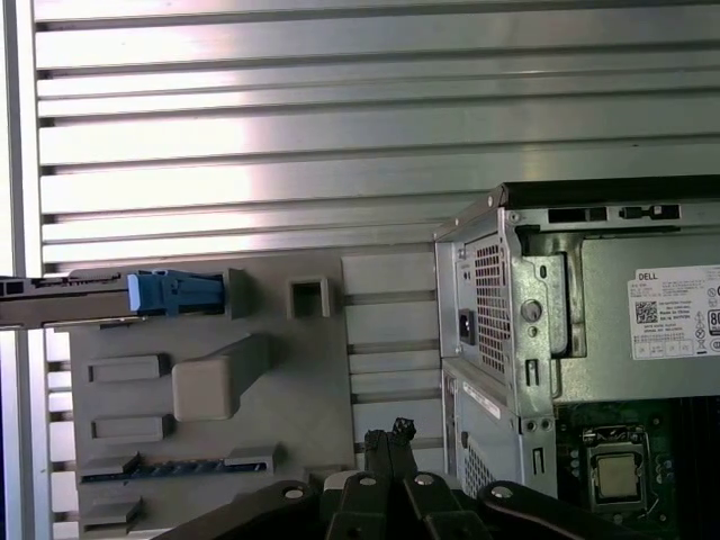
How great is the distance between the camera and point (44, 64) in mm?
359

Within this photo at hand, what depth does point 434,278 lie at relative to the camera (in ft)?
1.18

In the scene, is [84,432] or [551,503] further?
[84,432]

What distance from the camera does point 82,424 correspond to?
0.34 metres

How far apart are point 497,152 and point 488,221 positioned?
15.9 cm

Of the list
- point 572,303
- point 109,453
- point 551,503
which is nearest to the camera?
point 551,503

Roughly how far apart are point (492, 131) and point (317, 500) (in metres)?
0.33

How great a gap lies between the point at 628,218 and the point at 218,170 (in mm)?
291

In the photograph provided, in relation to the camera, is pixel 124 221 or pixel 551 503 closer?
pixel 551 503

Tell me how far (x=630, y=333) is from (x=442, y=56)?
0.880 ft

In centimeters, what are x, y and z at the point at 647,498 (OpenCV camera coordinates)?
(22.3, 17.4, 34.1)

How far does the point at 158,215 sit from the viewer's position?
1.175ft

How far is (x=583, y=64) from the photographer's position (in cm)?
36.8

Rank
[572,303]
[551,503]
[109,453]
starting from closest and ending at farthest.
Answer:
[551,503] → [572,303] → [109,453]

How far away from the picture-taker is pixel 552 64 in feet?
1.21

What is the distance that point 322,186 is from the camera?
361 millimetres

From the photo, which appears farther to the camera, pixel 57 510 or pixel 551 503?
pixel 57 510

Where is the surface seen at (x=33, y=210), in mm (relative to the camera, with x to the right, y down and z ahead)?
(-264, -52, 355)

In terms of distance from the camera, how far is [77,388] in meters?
0.34

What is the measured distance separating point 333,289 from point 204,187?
134mm

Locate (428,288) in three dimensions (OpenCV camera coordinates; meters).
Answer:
(0.055, 0.011, 0.360)

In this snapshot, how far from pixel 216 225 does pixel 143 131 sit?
0.10m

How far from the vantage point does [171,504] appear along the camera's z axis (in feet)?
1.13
